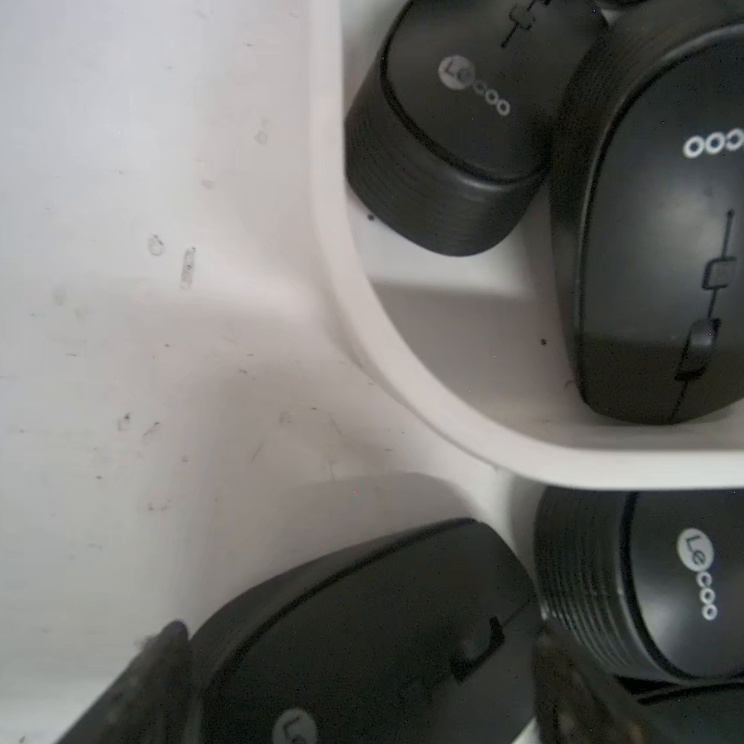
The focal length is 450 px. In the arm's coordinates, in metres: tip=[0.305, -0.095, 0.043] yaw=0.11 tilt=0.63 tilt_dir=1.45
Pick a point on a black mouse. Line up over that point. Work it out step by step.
Black mouse: at (347, 688)
Spot straight below the gripper: (355, 629)
Gap right in the picture ≈ -0.002 m
Gap up in the picture ≈ -0.011 m
Picture right, in the arm's axes = (cos(yaw), sin(yaw)) = (cos(0.11), sin(0.11)) = (0.994, 0.110)
Picture up, in the arm's axes = (-sin(yaw), cos(yaw)) = (-0.110, 0.994)
Move = gap right × picture right + gap up × picture up = -0.002 × (0.994, 0.110) + (-0.011) × (-0.110, 0.994) = (-0.001, -0.011) m
Target = tip + move = (0.305, -0.095) + (-0.001, -0.011) = (0.304, -0.106) m
Length of the move = √((-0.001)² + (-0.011)²) = 0.011 m
Lined up already (within 0.02 m)? 0.011 < 0.02, so yes
